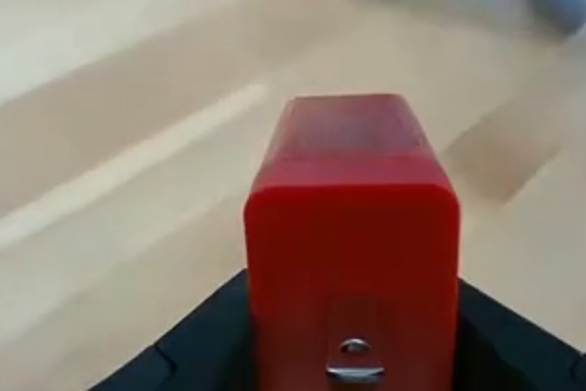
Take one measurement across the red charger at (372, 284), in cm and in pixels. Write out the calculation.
Actual span ≈ 2.7 cm
Endpoints: (249, 284), (456, 284)
Span in the image = 456 − 249 = 207 px
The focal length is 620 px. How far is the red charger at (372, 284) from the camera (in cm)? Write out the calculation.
Depth = focal length × actual span ÷ span in the image = 620 × 2.7 ÷ 207 = 8.1 cm
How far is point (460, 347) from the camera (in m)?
0.086
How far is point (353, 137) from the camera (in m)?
0.094
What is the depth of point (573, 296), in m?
0.355
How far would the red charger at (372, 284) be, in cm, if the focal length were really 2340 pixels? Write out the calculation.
Depth = focal length × actual span ÷ span in the image = 2340 × 2.7 ÷ 207 = 30.5 cm
